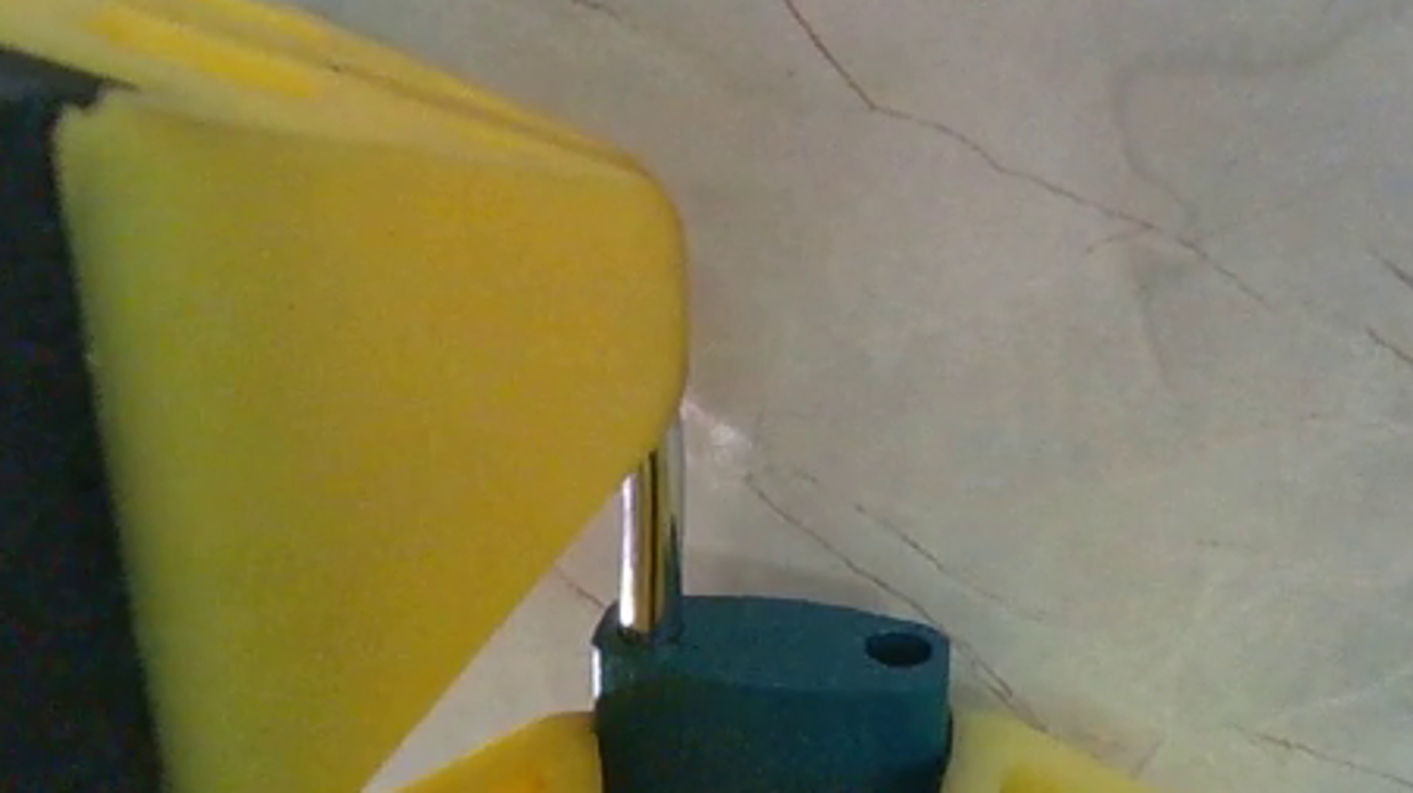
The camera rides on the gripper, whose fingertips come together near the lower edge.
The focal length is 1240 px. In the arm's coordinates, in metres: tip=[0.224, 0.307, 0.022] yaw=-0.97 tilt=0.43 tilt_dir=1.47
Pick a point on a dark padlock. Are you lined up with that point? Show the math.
Dark padlock: at (778, 763)
Where the gripper would land: (766, 791)
Offset right in the image ≈ 0.004 m
Offset up in the image ≈ 0.008 m
Image right, in the arm's axes = (cos(yaw), sin(yaw)) = (cos(-0.97), sin(-0.97)) = (0.565, -0.825)
Image up, in the arm's axes = (-sin(yaw), cos(yaw)) = (0.825, 0.565)
Move = offset right * image right + offset up * image up = 0.004 * (0.565, -0.825) + 0.008 * (0.825, 0.565) = (0.009, 0.001) m
Target = tip + move = (0.224, 0.307) + (0.009, 0.001) = (0.233, 0.308) m
Length of the move = sqrt(0.009^2 + 0.001^2) = 0.009 m
Lined up (within 0.02 m)? 0.009 < 0.02, so yes
